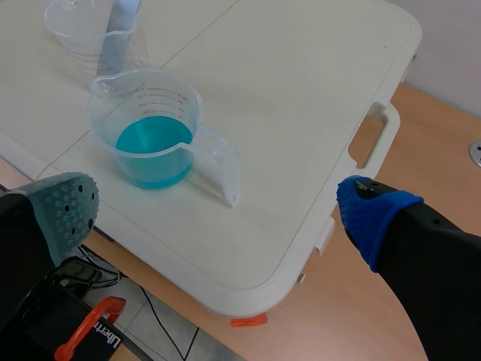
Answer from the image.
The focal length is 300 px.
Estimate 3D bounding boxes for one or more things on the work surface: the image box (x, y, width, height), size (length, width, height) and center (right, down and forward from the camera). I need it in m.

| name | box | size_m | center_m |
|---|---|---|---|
| clear plastic measuring cup | [87, 68, 153, 139] | [0.139, 0.087, 0.086] | [-0.068, -0.039, 0.289] |

